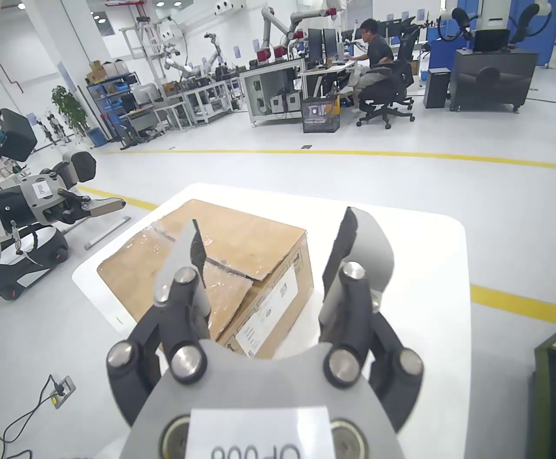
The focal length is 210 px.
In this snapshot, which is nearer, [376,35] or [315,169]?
[315,169]

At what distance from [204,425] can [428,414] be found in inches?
14.29

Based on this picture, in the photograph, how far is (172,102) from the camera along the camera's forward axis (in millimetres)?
4593

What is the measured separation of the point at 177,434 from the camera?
46mm

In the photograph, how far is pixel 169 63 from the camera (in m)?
4.39

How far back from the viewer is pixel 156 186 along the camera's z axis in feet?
8.70

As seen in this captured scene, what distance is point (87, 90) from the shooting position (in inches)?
162.96

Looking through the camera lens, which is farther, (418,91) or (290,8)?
(290,8)

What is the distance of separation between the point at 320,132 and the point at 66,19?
536.1 centimetres

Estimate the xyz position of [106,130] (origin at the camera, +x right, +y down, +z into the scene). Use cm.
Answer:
(-382.7, -219.2, 469.5)

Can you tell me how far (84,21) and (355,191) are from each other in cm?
619.2

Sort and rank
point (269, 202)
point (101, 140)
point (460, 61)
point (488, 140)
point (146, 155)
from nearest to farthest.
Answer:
point (269, 202) → point (488, 140) → point (460, 61) → point (146, 155) → point (101, 140)

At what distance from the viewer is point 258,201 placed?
2.401 feet

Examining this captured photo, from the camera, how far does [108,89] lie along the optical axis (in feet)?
14.09

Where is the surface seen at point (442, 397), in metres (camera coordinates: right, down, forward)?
(0.233, 0.233, 0.259)

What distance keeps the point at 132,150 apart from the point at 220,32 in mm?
3699

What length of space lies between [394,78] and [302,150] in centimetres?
148.1

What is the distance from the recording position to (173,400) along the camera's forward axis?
0.05 m

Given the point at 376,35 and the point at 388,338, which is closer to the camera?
the point at 388,338

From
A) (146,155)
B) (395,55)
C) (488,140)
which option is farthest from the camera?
(146,155)

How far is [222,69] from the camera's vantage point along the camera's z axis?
461.4 centimetres

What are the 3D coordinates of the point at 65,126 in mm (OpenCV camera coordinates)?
(-4964, -2381, 4745)

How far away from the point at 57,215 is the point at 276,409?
40.5 centimetres
